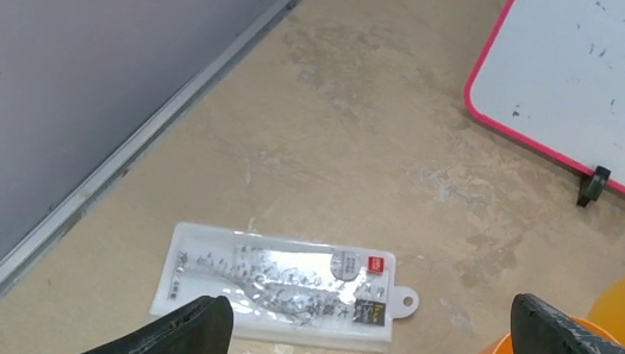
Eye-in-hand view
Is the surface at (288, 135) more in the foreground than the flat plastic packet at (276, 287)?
no

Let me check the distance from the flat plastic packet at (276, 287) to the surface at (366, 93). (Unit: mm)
209 millimetres

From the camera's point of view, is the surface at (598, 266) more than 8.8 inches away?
yes

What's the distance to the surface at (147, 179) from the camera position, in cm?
43.5 centimetres

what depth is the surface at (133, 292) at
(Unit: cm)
38.9 centimetres

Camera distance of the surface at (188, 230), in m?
0.412 metres

